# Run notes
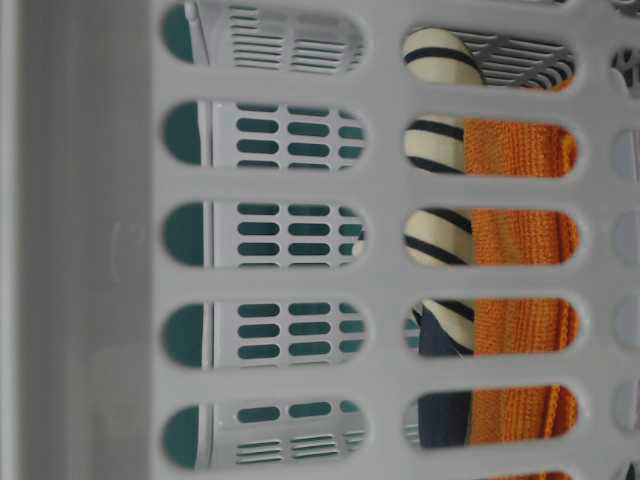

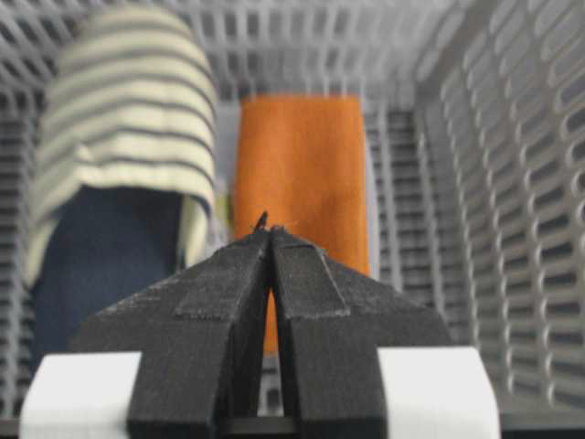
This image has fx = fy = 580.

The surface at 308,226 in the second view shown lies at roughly 34.1 cm from the camera.
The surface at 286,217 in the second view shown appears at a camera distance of 34.4 cm.
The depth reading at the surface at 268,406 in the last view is 39.6 cm.
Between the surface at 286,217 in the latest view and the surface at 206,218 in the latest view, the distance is 4.7 cm.
